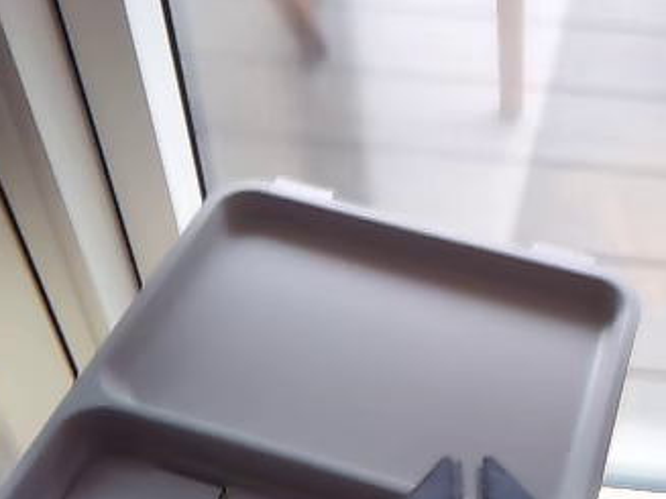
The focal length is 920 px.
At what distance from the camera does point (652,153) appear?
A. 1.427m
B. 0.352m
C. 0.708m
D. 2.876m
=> C
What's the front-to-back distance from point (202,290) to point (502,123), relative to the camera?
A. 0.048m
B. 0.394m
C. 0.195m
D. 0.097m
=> C
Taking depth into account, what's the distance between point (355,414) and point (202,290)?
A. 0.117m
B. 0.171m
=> A
